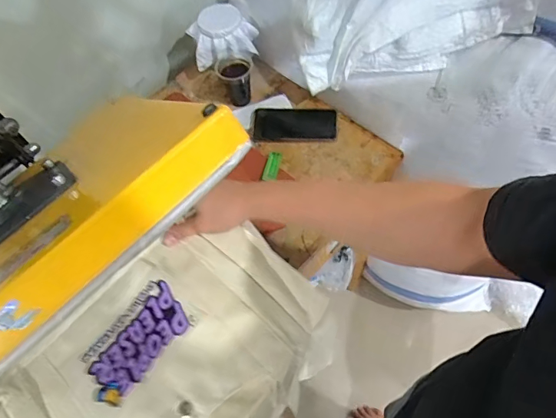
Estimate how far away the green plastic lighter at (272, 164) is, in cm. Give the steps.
Opposite edges: (277, 152), (268, 180)
True span across the line of sight: about 5.6 cm
Span in the image = sqrt((277 - 268)^2 + (180 - 152)^2) = 29 px
Focal length: about 430 px
Depth = focal length * true span / span in the image = 430 * 5.6 / 29 = 83.0 cm
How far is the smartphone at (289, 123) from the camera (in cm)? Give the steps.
Opposite edges: (252, 125), (337, 125)
True span across the line of sight: about 16.8 cm
Span in the image = 337 - 252 = 85 px
Depth = focal length * true span / span in the image = 430 * 16.8 / 85 = 85.0 cm
